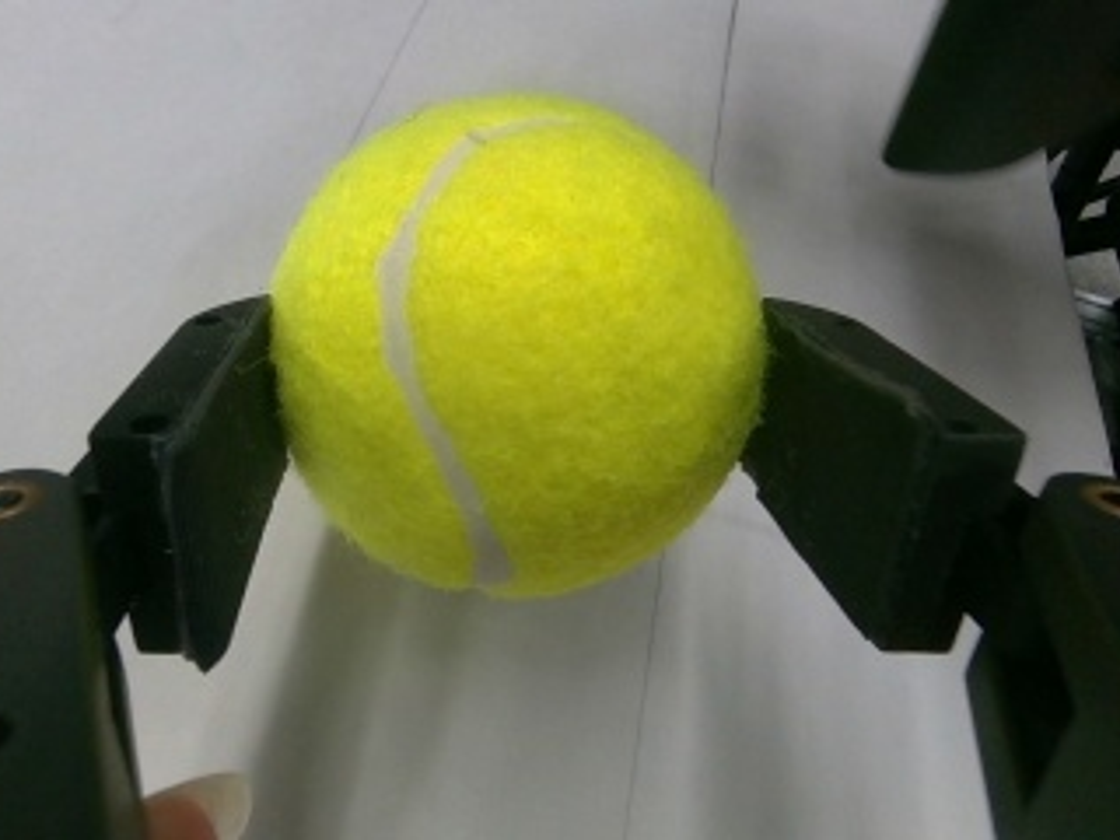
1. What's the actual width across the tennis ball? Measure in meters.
0.053 meters.
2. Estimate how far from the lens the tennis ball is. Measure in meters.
0.069 meters.
